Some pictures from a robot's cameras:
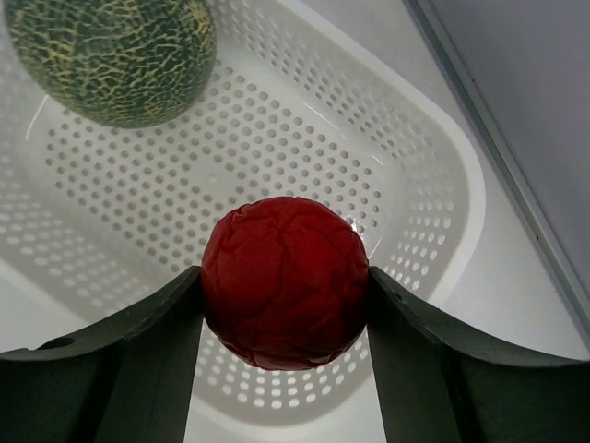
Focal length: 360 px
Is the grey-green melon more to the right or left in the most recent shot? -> Left
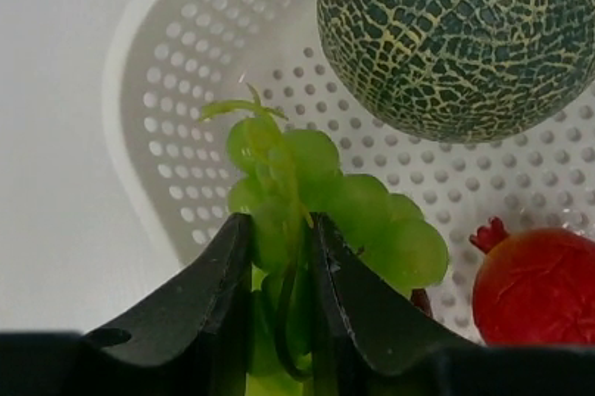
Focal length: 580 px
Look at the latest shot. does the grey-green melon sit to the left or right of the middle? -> Right
